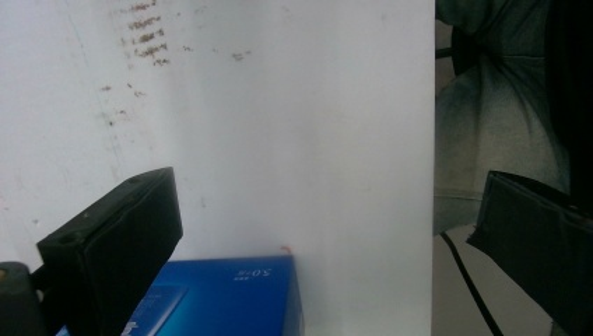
(1) Which lies at a shorter distance from the camera: the box located at (231, 294) or point (370, 246)? Tell me briefly.
Solution: The box located at (231, 294) is nearer.
(2) Quick one: depth of point (49, 177), in centimetres? No need to be exact. Tell me briefly.
Solution: Roughly 30 cm.
(3) Please compute the straight-line distance between point (17, 255) and the box located at (231, 294). Answer in centimetres. No need to be exact. Tell me briefly.
Solution: Best guess: 27 cm.
(4) depth from camera for point (17, 255)
Answer in centimetres. No need to be exact. Tell me briefly.
Solution: Estimated at 34 cm.
